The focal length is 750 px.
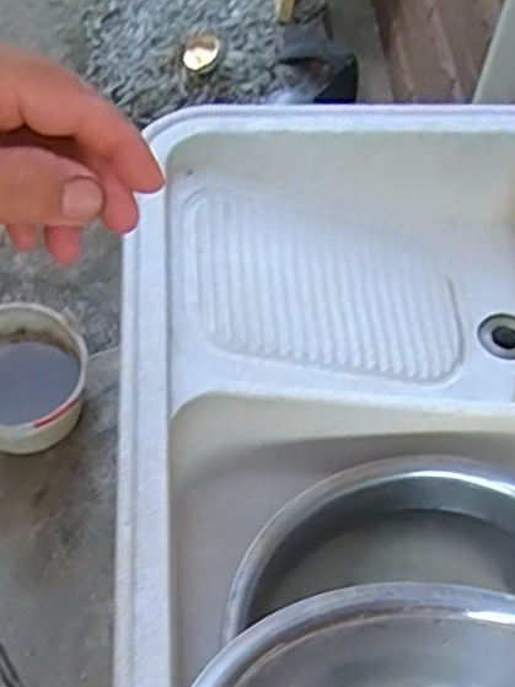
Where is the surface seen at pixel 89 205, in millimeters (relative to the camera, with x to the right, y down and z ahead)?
(-59, -45, 272)

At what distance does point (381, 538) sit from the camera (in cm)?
81.4

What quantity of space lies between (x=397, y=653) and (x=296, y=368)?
36.6 cm

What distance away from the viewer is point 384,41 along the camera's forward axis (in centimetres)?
237.9

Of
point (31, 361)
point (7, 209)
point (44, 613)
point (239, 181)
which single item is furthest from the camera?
point (31, 361)

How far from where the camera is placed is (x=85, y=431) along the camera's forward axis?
1503 mm

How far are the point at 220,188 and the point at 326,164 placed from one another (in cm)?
13.4

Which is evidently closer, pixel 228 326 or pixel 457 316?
pixel 228 326

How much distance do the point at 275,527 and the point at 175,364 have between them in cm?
18.6

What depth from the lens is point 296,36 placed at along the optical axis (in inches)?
96.22

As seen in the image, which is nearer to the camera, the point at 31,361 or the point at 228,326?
the point at 228,326

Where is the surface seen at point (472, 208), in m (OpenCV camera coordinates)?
(0.258, -0.152, 1.007)

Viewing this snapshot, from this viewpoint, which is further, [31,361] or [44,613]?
[31,361]

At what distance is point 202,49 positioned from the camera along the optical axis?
2.33m

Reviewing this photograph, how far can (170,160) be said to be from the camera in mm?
908

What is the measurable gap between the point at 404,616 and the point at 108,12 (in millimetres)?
2459

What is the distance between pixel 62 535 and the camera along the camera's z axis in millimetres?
1382

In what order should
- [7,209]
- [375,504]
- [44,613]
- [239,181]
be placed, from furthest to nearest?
[44,613] → [239,181] → [375,504] → [7,209]

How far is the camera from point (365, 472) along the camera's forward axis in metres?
0.76

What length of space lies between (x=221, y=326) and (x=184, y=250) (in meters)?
0.10

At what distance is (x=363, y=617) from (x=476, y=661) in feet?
0.28

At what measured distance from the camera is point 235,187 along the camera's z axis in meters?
0.93

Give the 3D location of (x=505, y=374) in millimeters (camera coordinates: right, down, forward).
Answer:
(281, 43, 903)
